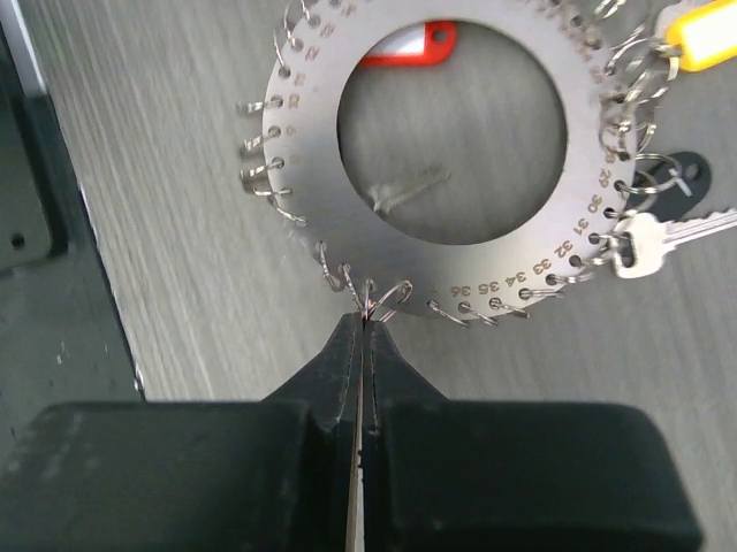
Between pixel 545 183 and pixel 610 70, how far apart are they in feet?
0.157

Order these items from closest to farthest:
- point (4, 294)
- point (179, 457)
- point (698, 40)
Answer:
point (179, 457) < point (698, 40) < point (4, 294)

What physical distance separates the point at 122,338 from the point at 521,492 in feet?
0.658

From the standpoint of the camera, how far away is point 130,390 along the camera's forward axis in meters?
0.194

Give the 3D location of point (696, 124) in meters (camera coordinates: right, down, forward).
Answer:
(0.125, -0.058, 0.171)

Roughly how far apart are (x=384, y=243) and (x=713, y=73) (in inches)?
5.52

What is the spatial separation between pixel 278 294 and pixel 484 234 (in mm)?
87

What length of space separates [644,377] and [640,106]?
0.106 meters

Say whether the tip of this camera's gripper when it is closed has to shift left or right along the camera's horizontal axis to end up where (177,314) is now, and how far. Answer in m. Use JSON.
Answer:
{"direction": "left", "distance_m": 0.079}

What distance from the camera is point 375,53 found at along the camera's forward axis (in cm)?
17.1

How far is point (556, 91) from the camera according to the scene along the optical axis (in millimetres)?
174

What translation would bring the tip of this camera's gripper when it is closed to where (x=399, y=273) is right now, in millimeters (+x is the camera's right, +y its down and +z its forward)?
(14, -19, 24)

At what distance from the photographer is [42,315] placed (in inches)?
7.63

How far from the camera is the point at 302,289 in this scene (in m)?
0.186

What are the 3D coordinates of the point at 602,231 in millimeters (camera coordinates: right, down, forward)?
(88, -17, 170)

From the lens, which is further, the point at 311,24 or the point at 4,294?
the point at 4,294

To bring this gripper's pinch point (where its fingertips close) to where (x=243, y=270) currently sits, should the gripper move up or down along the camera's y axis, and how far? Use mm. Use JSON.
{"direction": "up", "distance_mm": 20}

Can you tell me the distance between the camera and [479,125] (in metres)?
0.176

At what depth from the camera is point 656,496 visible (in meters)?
0.030

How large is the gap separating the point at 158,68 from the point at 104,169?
48 mm

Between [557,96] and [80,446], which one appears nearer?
[80,446]

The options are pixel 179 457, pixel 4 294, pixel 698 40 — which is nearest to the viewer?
pixel 179 457

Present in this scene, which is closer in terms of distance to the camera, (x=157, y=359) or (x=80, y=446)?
(x=80, y=446)

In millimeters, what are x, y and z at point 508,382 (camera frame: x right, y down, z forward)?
(56, 43, 182)

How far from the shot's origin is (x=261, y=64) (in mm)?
181

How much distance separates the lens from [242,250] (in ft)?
0.613

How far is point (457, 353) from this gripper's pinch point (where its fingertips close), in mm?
53
